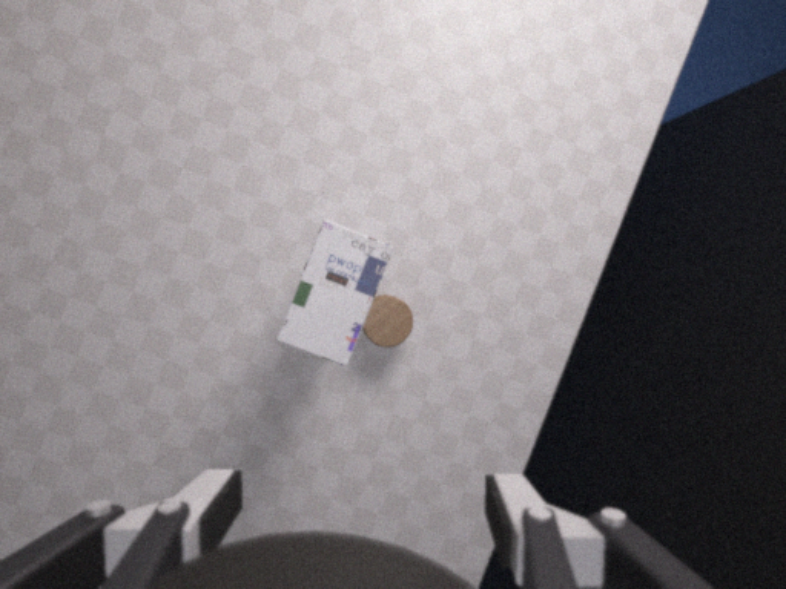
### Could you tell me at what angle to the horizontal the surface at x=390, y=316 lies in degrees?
0 deg

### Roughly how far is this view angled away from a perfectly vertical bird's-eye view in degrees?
8 deg

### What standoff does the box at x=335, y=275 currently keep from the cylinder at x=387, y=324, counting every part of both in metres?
0.01m

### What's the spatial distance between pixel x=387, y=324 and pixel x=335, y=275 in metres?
0.15m

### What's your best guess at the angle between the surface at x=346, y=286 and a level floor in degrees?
0 deg

